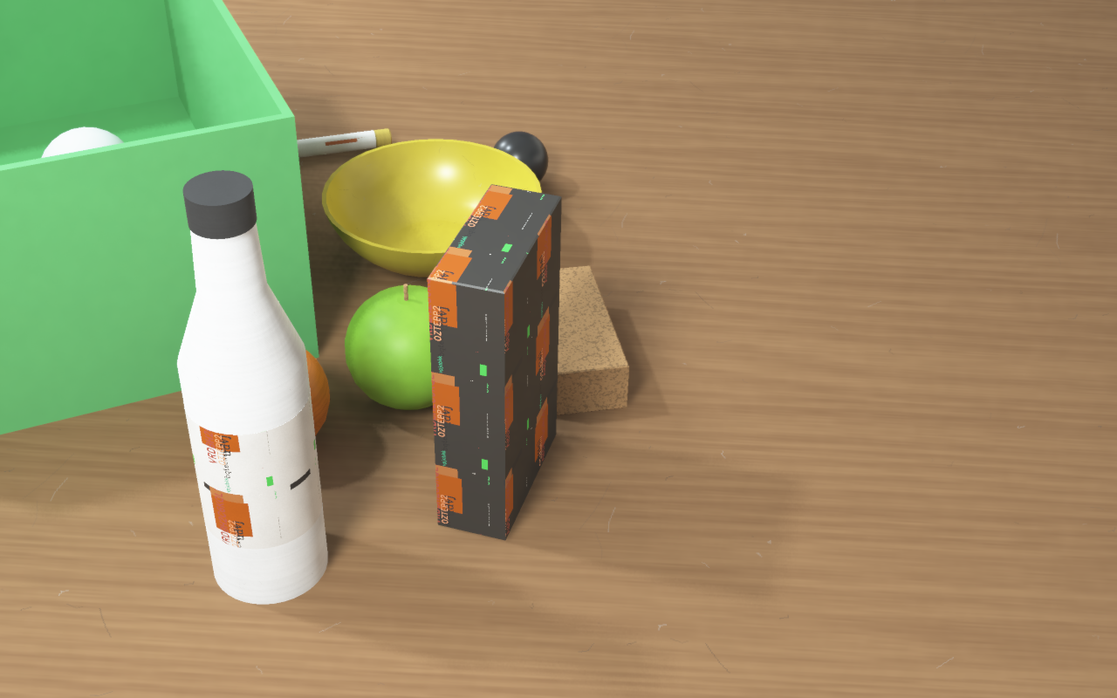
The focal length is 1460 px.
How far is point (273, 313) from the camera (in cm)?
67.1
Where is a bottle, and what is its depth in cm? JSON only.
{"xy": [248, 406], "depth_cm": 67.3}
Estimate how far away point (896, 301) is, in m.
0.979
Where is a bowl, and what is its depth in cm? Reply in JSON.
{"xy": [415, 198], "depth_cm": 105.0}
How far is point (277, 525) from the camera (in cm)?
72.2
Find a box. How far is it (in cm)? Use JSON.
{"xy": [495, 358], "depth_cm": 71.7}
